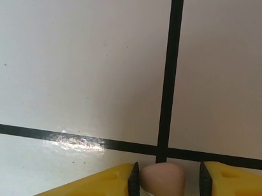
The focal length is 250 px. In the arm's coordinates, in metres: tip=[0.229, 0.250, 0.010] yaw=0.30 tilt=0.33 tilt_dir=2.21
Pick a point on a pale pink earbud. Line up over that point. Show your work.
Pale pink earbud: pixel (163, 177)
Going straight down, the gripper lands at: (169, 175)
Gap right in the image ≈ -0.002 m
Gap up in the image ≈ 0.001 m
Image right, in the arm's axes = (cos(yaw), sin(yaw)) = (cos(0.30), sin(0.30)) = (0.955, 0.296)
Image up, in the arm's axes = (-sin(yaw), cos(yaw)) = (-0.296, 0.955)
Move = gap right × image right + gap up × image up = -0.002 × (0.955, 0.296) + 0.001 × (-0.296, 0.955) = (-0.002, 0.000) m
Goal = tip + move = (0.229, 0.250) + (-0.002, 0.000) = (0.227, 0.250) m
Distance to move = √((-0.002)² + 0.000²) = 0.002 m
Already lined up (within 0.02 m)? 0.002 < 0.02, so yes
